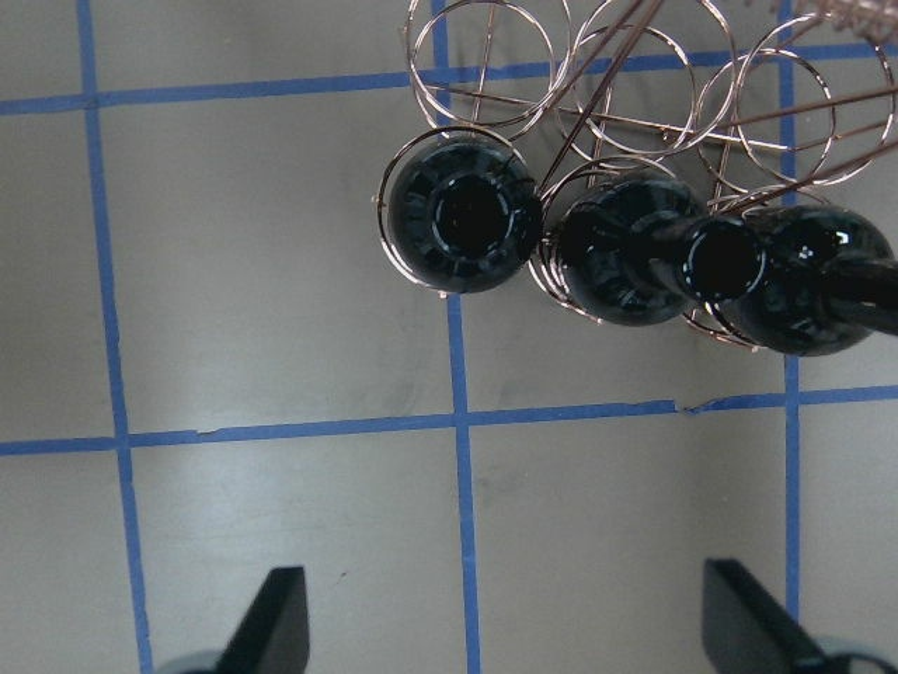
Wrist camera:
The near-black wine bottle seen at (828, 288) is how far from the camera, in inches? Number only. 10.4
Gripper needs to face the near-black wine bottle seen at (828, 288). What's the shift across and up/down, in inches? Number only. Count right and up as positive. 5.6, 2.7
